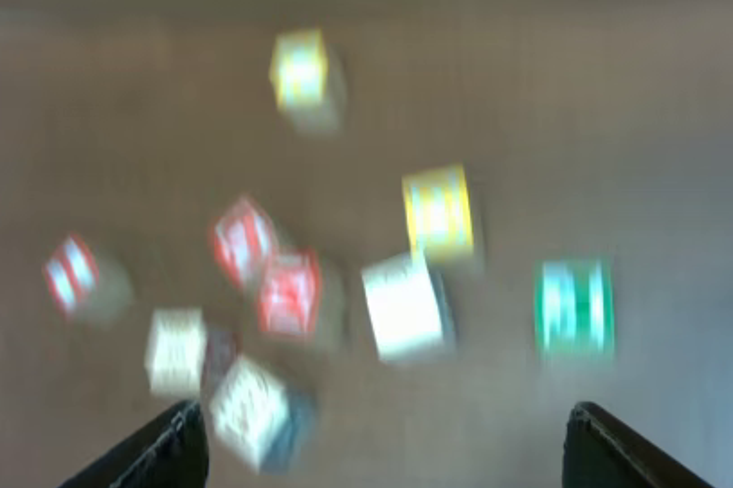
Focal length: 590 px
After rotating the frame by 180°, which direction from the yellow-faced cube at (442, 229), left or right, would you look to find the green-faced block at (573, 289)?
left
Relative to the gripper in the camera image, which side does the green-faced block at (573, 289) leave unoccupied, left or right?
left
